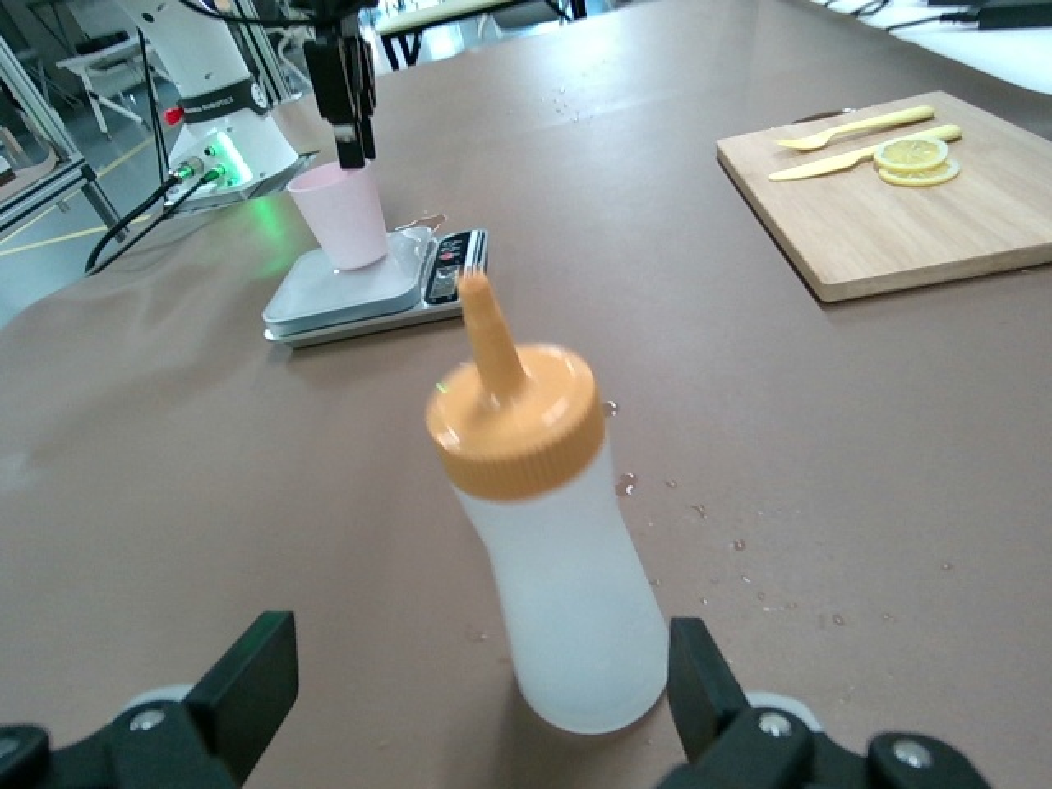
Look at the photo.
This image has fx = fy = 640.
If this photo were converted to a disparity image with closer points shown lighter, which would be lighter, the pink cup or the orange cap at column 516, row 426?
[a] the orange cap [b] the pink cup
a
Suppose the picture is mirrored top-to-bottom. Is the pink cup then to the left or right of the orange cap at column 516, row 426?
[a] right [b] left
b
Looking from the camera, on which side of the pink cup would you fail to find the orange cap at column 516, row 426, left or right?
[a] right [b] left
b
